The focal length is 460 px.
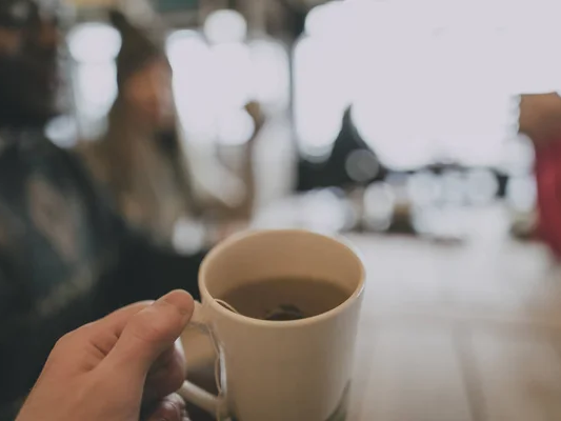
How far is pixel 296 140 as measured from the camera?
207 cm

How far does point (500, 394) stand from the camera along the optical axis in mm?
396

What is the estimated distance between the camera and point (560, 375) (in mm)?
423

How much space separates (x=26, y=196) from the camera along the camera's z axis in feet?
2.41

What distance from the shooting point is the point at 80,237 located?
80 cm

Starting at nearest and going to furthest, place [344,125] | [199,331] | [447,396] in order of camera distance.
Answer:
[199,331]
[447,396]
[344,125]

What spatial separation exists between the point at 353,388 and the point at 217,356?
0.18 m

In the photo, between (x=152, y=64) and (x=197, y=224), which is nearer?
(x=152, y=64)

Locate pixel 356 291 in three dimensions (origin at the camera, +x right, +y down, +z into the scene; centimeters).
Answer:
(5, 5, 27)

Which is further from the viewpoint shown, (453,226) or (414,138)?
(414,138)

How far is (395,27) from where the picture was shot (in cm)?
164

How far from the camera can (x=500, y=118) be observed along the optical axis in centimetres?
157

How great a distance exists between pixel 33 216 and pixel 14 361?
0.22 m

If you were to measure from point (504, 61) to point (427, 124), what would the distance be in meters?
0.31

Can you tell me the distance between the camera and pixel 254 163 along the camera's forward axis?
2042 mm

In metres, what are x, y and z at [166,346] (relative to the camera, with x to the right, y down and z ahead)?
(-0.06, 0.08, 0.26)

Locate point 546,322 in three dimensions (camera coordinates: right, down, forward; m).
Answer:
(0.31, 0.13, 0.53)

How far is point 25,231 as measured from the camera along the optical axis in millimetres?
692

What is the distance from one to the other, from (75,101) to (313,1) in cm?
127

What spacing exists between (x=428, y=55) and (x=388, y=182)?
1.57 ft

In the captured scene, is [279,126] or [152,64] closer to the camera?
[152,64]

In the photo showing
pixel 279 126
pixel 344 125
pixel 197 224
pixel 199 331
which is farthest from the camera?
pixel 279 126

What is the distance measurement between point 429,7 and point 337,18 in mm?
358
